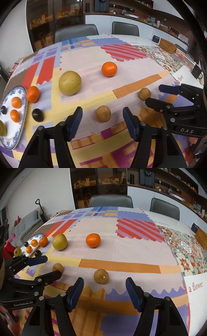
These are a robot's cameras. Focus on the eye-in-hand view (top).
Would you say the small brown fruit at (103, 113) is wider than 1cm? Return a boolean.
True
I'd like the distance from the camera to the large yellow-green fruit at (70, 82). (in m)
Roughly 0.137m.
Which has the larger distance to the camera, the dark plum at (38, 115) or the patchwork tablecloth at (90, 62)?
The patchwork tablecloth.
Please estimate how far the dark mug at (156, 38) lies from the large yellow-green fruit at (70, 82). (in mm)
Roughly 976mm.
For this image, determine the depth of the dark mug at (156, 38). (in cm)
Roughly 61.1cm.
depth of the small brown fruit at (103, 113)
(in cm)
Roughly 11.7cm.
